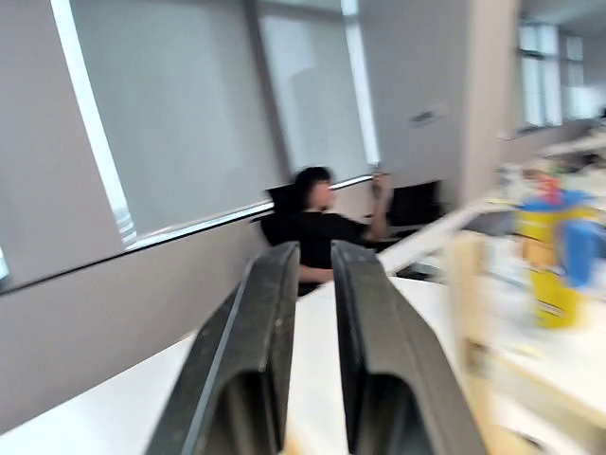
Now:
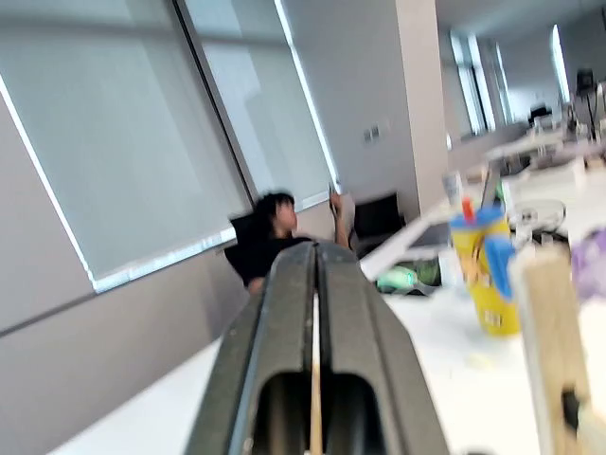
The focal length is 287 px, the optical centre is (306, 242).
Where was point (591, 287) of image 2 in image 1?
out of view
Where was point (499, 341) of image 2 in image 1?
[553, 335]
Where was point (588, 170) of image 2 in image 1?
out of view
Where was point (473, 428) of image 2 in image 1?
[519, 418]
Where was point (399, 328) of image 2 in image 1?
on the gripper
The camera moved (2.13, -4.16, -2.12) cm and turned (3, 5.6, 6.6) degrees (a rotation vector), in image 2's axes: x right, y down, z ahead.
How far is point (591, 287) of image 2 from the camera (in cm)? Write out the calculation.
Match in image 1: out of view, so can't triangulate
Depth ≈ 47.3 cm
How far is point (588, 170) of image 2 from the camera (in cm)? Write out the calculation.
Match in image 1: out of view, so can't triangulate
Depth ≈ 118.6 cm
